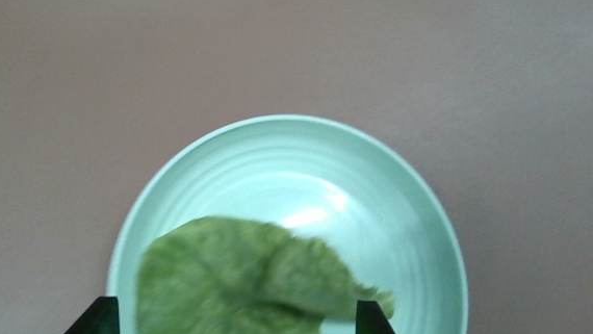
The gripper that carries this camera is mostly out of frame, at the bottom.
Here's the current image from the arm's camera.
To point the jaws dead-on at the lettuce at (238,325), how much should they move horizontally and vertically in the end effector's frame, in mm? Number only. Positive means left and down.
(4, 32)
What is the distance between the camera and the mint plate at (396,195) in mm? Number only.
249
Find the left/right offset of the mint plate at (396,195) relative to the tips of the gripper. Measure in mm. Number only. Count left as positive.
-93
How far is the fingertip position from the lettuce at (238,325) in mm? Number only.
68
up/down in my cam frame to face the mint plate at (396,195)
up
